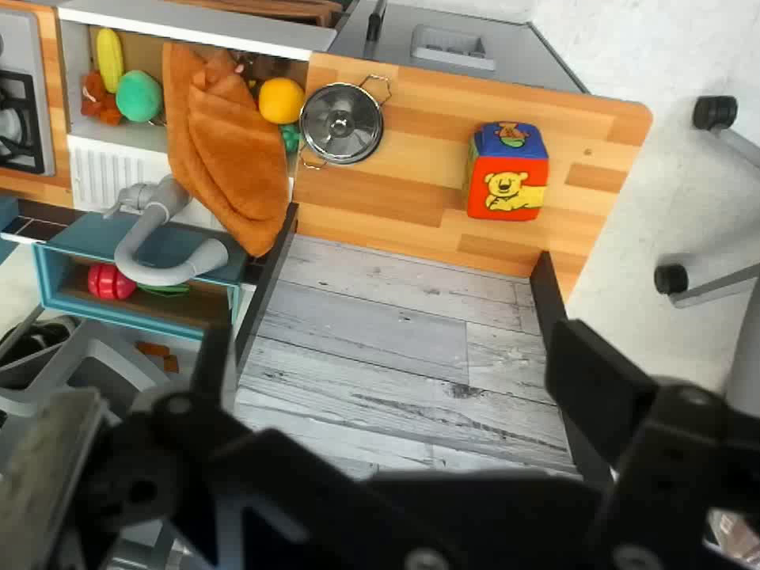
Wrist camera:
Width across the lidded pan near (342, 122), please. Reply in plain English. Measured across, the lidded pan near (342, 122) comes to 10.4 cm.
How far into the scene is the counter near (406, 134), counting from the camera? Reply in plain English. In camera coordinates, the counter near (406, 134) has a depth of 72.5 cm.
